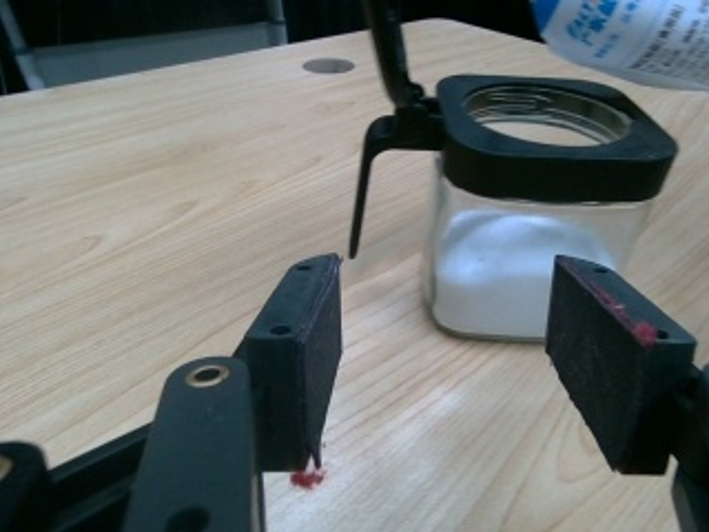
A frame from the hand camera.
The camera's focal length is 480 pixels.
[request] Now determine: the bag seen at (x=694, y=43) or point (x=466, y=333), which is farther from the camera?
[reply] point (x=466, y=333)
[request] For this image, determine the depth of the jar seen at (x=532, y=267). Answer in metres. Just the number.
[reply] 0.162
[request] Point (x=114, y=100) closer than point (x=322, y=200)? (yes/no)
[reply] no
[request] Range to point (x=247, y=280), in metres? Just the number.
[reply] 0.219
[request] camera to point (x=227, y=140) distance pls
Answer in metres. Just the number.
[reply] 0.332
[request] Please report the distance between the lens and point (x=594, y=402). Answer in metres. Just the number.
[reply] 0.079
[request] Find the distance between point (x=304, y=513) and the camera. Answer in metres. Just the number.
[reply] 0.139
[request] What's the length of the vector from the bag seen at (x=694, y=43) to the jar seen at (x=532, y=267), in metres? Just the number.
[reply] 0.083
